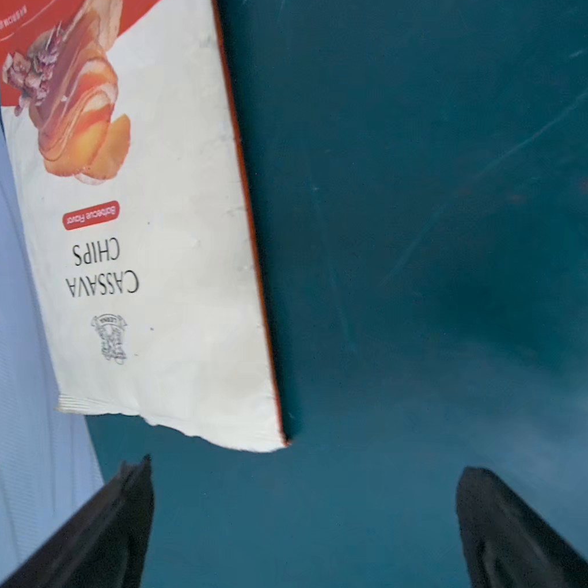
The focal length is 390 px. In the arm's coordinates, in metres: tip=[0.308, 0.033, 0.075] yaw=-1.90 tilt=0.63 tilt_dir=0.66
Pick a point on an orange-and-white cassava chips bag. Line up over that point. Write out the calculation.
Orange-and-white cassava chips bag: pixel (141, 236)
Going straight down, the gripper lands at: (390, 392)
Gap right in the image ≈ -0.121 m
Gap up in the image ≈ 0.054 m
Image right, in the arm's axes = (cos(yaw), sin(yaw)) = (cos(-1.90), sin(-1.90)) = (-0.323, -0.946)
Image up, in the arm's axes = (-sin(yaw), cos(yaw)) = (0.946, -0.323)
Move = gap right × image right + gap up × image up = -0.121 × (-0.323, -0.946) + 0.054 × (0.946, -0.323) = (0.090, 0.097) m
New position = tip + move = (0.308, 0.033) + (0.090, 0.097) = (0.398, 0.130) m
Length of the move = √(0.090² + 0.097²) = 0.132 m
Lined up already (within 0.02 m)? 0.132 ≥ 0.02, so no
